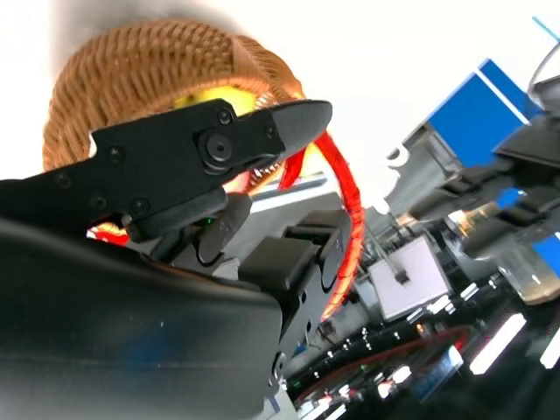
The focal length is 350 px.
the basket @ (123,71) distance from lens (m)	0.19
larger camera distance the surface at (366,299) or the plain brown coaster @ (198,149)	Not in this picture
